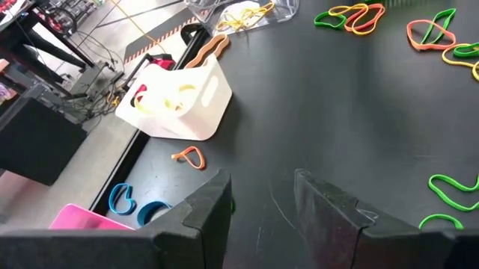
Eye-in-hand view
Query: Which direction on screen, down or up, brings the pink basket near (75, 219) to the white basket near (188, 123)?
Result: Up
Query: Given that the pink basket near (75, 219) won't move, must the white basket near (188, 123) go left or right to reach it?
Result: Left
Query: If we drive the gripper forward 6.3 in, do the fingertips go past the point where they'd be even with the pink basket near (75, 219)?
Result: Nope
